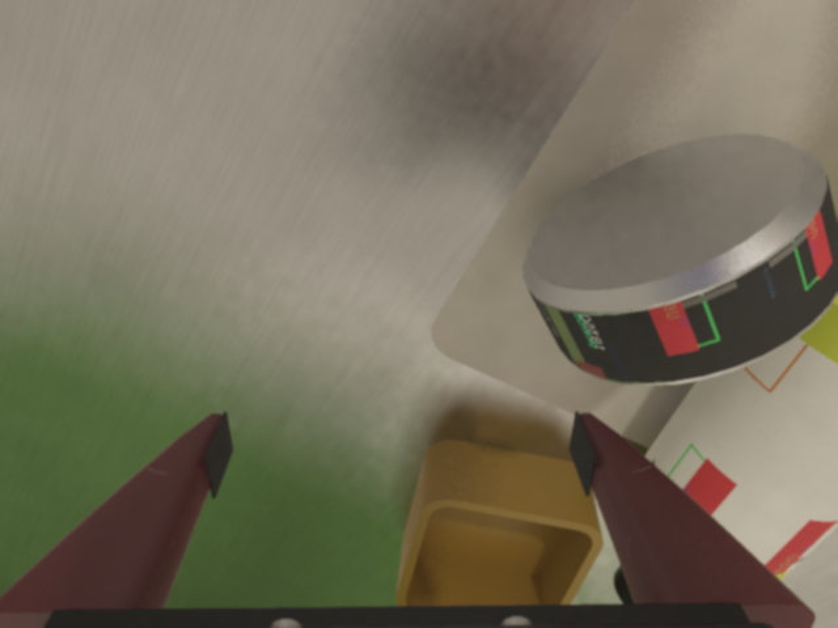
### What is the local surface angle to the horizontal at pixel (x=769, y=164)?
90°

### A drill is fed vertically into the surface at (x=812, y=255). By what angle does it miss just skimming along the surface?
51°

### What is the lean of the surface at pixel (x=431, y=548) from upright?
90°

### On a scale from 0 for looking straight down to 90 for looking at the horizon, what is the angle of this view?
33°

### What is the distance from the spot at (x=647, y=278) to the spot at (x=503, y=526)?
8.1 inches

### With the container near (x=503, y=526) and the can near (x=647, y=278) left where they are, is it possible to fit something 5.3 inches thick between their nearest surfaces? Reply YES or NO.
NO

